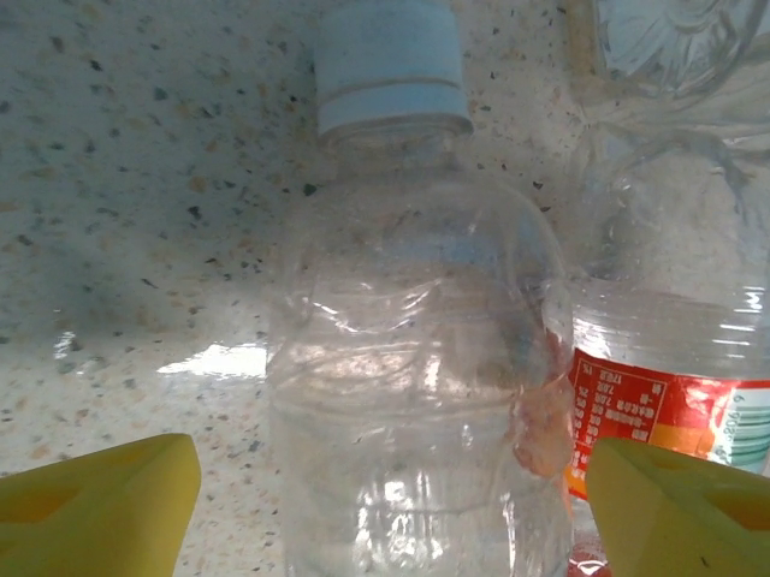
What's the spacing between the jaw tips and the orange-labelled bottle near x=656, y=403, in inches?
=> 2.2 in
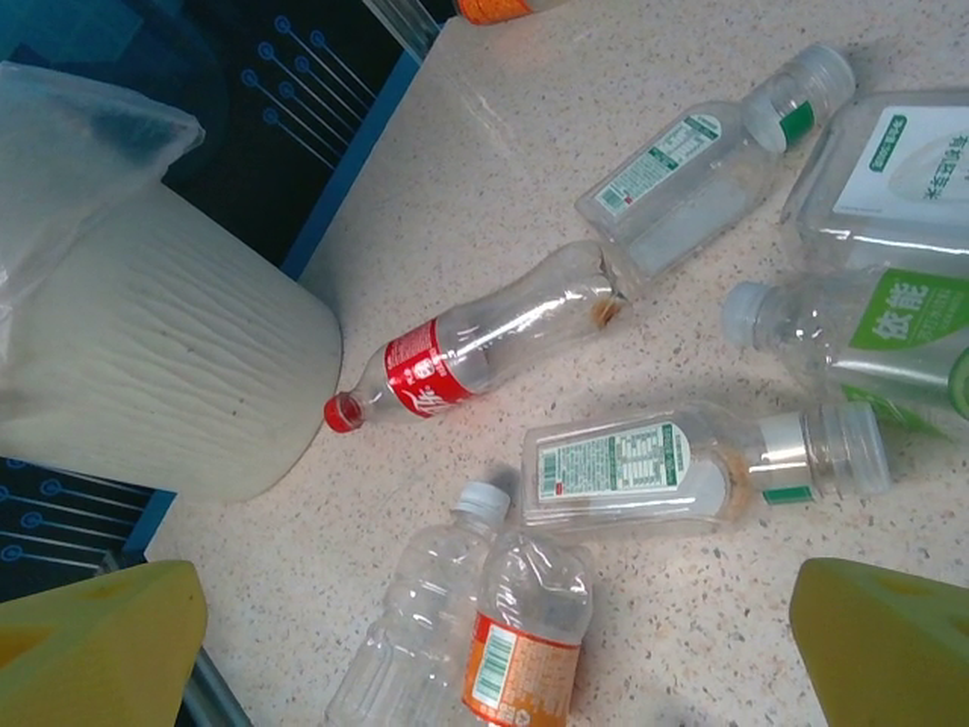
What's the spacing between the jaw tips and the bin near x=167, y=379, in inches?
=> 15.5 in
